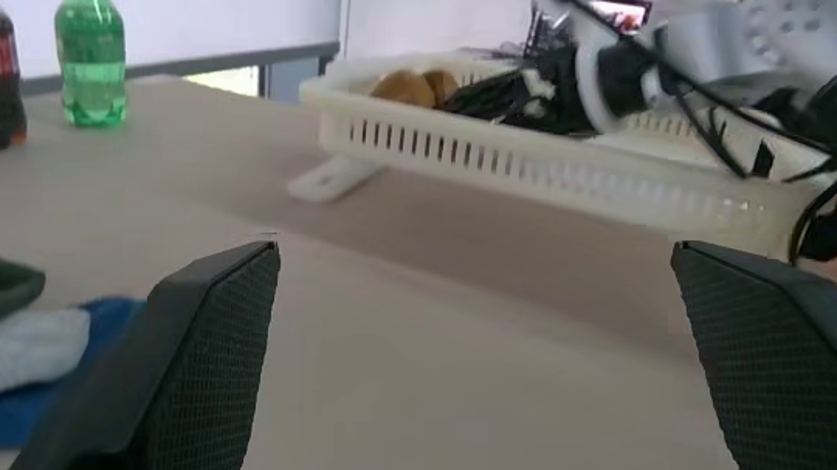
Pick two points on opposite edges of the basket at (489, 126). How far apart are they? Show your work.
Physical size ≈ 31.6 cm
Endpoints: (304, 82), (808, 203)
Apparent size = √((808 − 304)² + (203 − 82)²) = 518 px
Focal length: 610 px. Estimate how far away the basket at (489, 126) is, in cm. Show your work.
Distance from the camera = focal length × physical size / apparent size = 610 × 31.6 / 518 = 37.2 cm
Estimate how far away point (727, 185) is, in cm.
33.2
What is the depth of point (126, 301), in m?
0.308
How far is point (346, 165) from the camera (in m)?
0.561
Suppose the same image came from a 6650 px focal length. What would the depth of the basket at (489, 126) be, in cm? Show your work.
Distance from the camera = focal length × physical size / apparent size = 6650 × 31.6 / 518 = 405.7 cm
